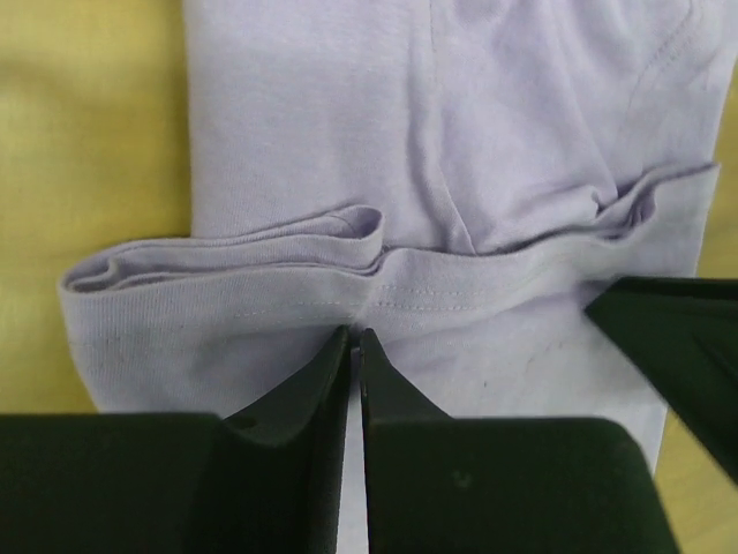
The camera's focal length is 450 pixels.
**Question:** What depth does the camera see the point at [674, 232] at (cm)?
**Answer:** Roughly 20.4 cm.

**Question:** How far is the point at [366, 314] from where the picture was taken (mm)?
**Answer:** Somewhere near 144 mm.

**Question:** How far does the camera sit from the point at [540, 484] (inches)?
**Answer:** 1.2 in, roughly.

